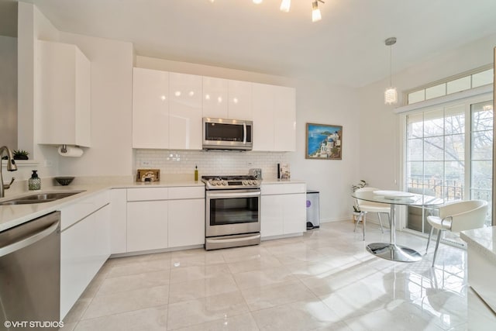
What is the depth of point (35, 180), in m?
2.09
